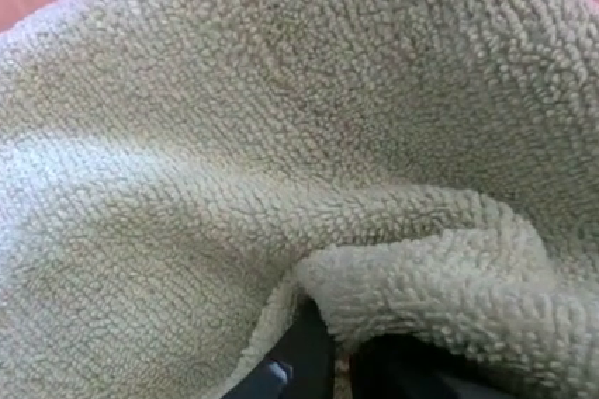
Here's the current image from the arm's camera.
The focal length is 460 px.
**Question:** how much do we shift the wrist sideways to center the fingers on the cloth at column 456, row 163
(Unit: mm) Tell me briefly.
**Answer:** Something like 25 millimetres to the right.

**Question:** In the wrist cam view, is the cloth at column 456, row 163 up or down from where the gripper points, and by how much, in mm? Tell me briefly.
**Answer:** 36 millimetres up in the wrist view.

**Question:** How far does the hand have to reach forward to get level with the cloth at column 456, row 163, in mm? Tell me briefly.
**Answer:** 12 millimetres from the fingertips.

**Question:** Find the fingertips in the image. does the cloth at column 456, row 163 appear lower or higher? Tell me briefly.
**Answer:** In the image, the cloth at column 456, row 163 appears higher than the fingertips.

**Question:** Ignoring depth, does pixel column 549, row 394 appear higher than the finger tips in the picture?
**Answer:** No.

